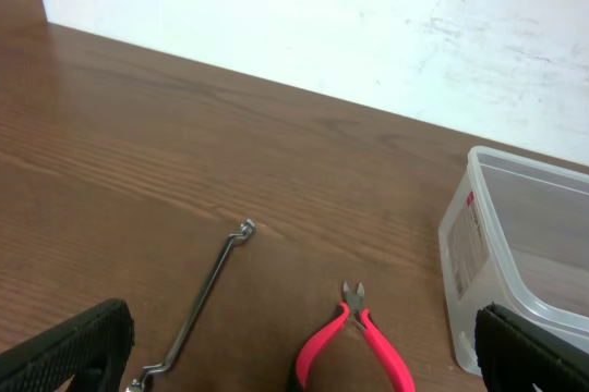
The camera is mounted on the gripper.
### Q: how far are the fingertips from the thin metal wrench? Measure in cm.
roughly 22.8 cm

